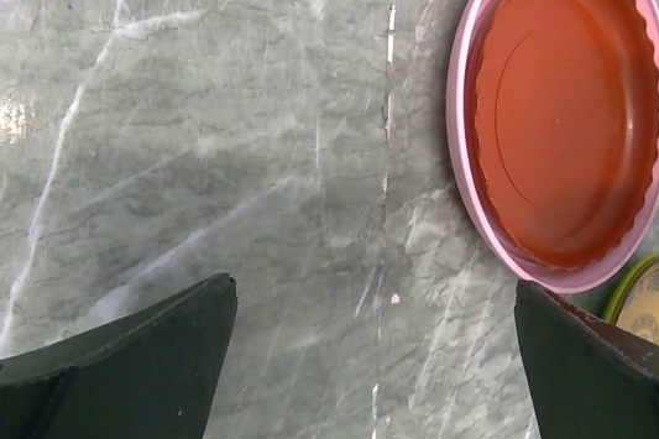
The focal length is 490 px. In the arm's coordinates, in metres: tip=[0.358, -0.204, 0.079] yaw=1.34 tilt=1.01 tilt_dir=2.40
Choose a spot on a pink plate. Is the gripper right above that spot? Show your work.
Pink plate: at (566, 277)
Going straight down, the gripper lands at: (285, 265)
Error right in the image ≈ 0.159 m
Error up in the image ≈ -0.015 m
Image right, in the arm's axes = (cos(yaw), sin(yaw)) = (cos(1.34), sin(1.34)) = (0.229, 0.973)
Image up, in the arm's axes = (-sin(yaw), cos(yaw)) = (-0.973, 0.229)
Move = error right × image right + error up × image up = 0.159 × (0.229, 0.973) + (-0.015) × (-0.973, 0.229) = (0.051, 0.151) m
New position = tip + move = (0.358, -0.204) + (0.051, 0.151) = (0.409, -0.053) m
Distance to move = √(0.051² + 0.151²) = 0.159 m
Lined up (within 0.02 m)? 0.159 ≥ 0.02, so no
